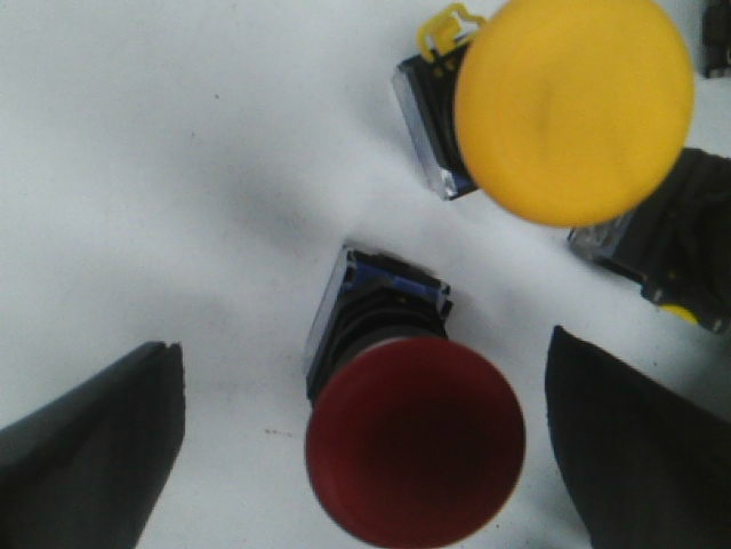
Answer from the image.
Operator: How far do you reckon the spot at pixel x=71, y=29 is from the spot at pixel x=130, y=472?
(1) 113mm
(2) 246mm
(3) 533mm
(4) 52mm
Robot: 1
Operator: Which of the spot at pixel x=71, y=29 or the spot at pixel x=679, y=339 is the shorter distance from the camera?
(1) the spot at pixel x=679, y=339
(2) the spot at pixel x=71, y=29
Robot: 2
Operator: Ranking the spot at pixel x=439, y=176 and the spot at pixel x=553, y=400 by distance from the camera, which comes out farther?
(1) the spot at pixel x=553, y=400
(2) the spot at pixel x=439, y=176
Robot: 2
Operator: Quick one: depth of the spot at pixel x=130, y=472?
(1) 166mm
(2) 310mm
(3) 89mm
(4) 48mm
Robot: 3
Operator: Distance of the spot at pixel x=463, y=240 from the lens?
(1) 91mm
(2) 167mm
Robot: 2
